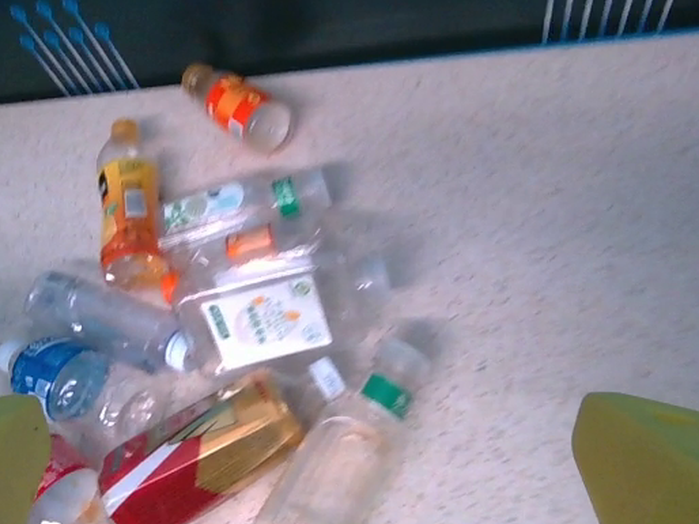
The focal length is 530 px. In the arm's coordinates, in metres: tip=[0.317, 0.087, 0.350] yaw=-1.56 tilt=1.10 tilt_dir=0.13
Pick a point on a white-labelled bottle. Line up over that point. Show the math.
White-labelled bottle: at (259, 324)
Spot straight below the gripper: below the picture
Error right in the picture ≈ -0.100 m
Error up in the picture ≈ 0.148 m
Picture right, in the arm's axes = (cos(yaw), sin(yaw)) = (cos(-1.56), sin(-1.56)) = (0.011, -1.000)
Picture up, in the arm's axes = (-sin(yaw), cos(yaw)) = (1.000, 0.011)
Move = error right × picture right + error up × picture up = -0.100 × (0.011, -1.000) + 0.148 × (1.000, 0.011) = (0.147, 0.102) m
Target = tip + move = (0.317, 0.087) + (0.147, 0.102) = (0.464, 0.189) m
Length of the move = √(0.147² + 0.102²) = 0.179 m
Already lined up (within 0.02 m)? 0.179 ≥ 0.02, so no
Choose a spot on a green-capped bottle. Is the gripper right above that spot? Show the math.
Green-capped bottle: at (340, 456)
Spot straight below the gripper: below the picture
Error right in the picture ≈ -0.046 m
Error up in the picture ≈ 0.056 m
Picture right, in the arm's axes = (cos(yaw), sin(yaw)) = (cos(-1.56), sin(-1.56)) = (0.011, -1.000)
Picture up, in the arm's axes = (-sin(yaw), cos(yaw)) = (1.000, 0.011)
Move = error right × picture right + error up × picture up = -0.046 × (0.011, -1.000) + 0.056 × (1.000, 0.011) = (0.055, 0.047) m
Target = tip + move = (0.317, 0.087) + (0.055, 0.047) = (0.372, 0.134) m
Length of the move = √(0.055² + 0.047²) = 0.072 m
Lined up (within 0.02 m)? 0.072 ≥ 0.02, so no
